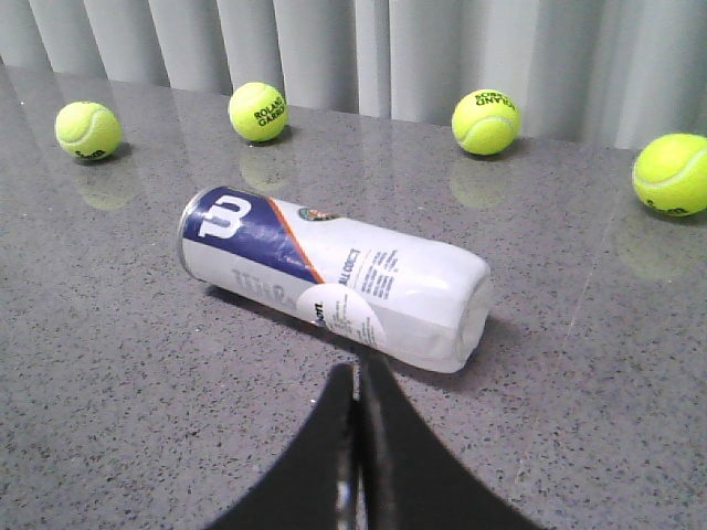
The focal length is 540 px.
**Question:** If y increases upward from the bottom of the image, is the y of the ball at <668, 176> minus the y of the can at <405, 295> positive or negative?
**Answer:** positive

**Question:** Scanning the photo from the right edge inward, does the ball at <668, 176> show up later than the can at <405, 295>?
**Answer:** no

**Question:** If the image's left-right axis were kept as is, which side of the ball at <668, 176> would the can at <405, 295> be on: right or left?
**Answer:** left

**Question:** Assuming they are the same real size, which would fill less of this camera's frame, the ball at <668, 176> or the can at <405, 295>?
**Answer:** the ball

